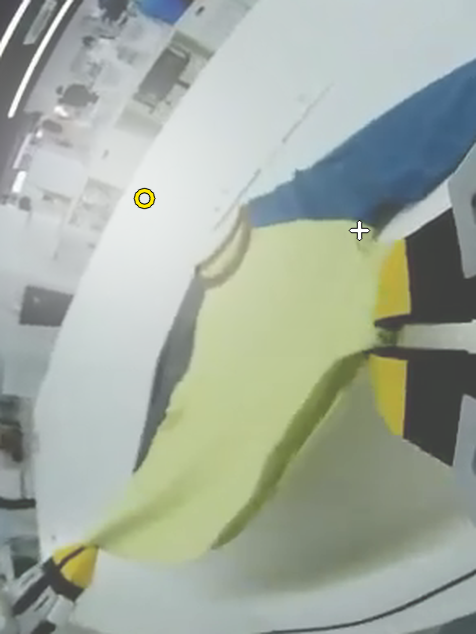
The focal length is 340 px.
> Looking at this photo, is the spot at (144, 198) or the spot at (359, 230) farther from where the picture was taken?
spot at (144, 198)
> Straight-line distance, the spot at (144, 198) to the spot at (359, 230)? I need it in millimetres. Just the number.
700
